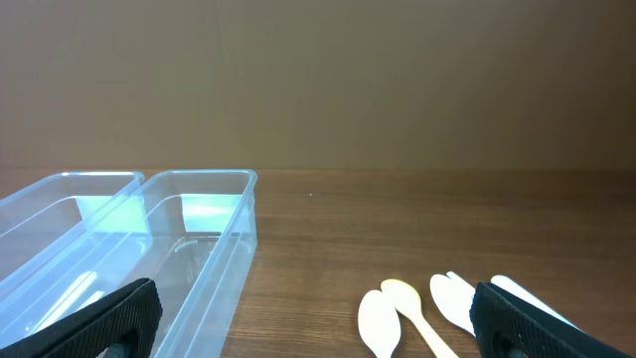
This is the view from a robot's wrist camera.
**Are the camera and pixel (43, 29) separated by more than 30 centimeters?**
Yes.

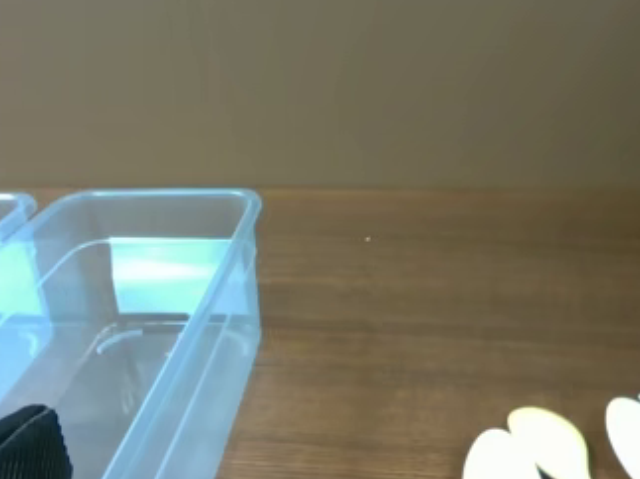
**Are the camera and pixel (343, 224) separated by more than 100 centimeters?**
No.

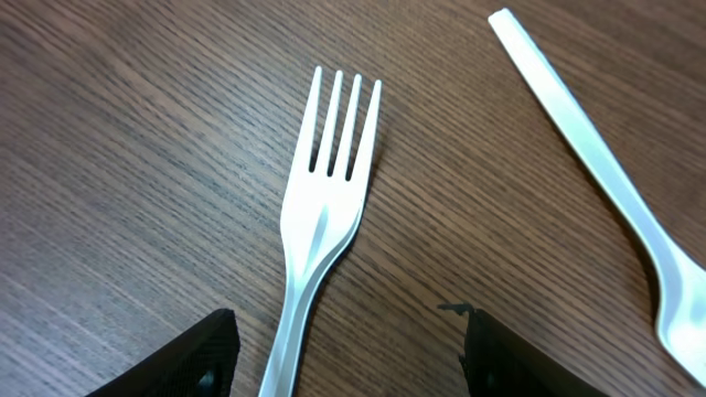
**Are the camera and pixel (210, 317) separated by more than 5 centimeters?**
Yes.

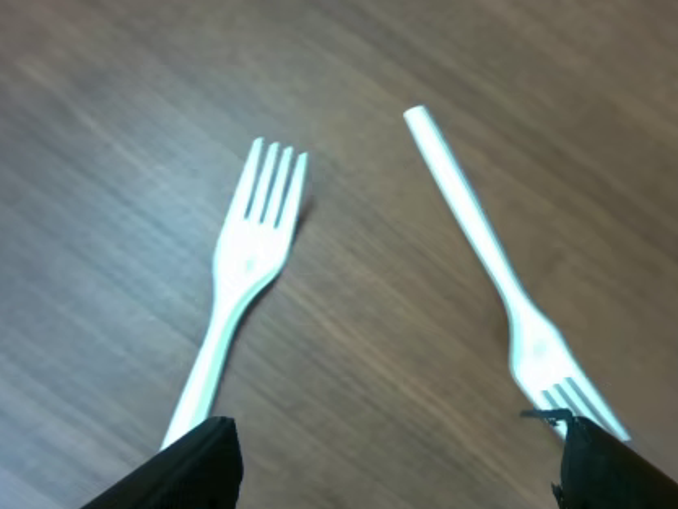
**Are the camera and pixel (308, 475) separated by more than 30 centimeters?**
No.

